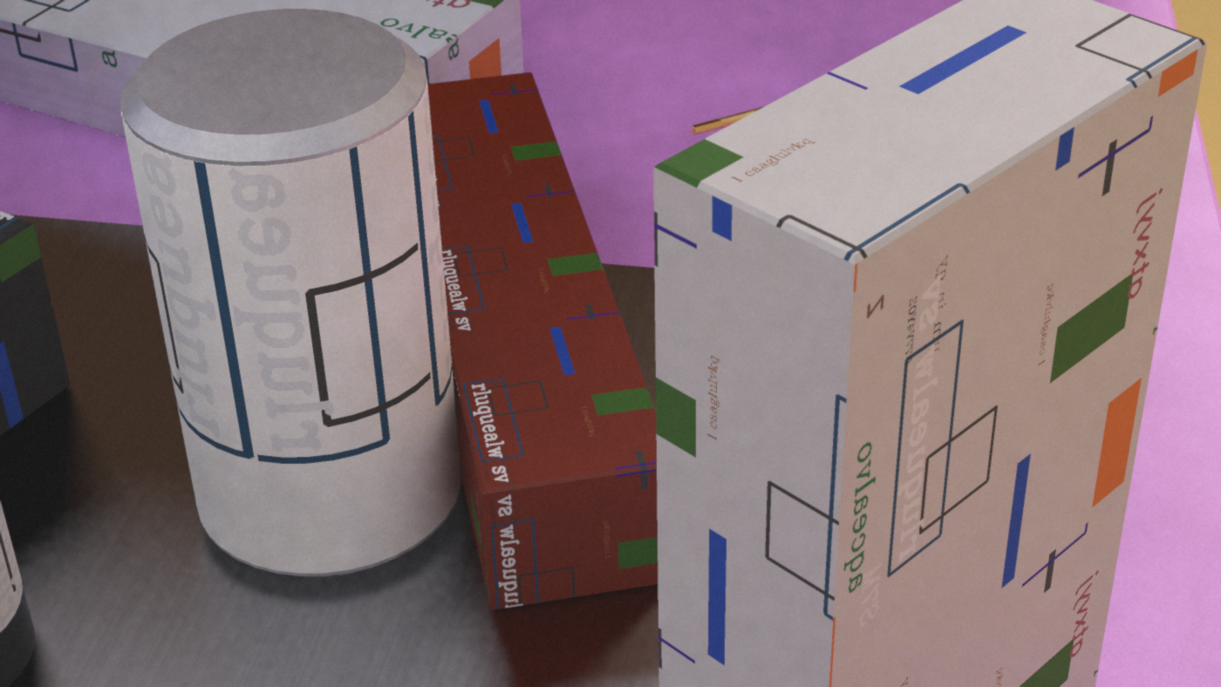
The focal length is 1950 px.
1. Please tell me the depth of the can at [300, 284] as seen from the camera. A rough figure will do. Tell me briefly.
The depth is 41 cm.
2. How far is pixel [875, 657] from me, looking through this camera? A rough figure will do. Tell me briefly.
Approximately 32 cm.
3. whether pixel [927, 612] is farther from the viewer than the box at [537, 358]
no
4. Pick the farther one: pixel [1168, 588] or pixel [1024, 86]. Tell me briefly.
Pixel [1168, 588] is farther.
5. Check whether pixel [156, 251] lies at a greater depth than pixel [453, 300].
no
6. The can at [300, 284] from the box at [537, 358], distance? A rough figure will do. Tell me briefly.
It comes to 8 cm.
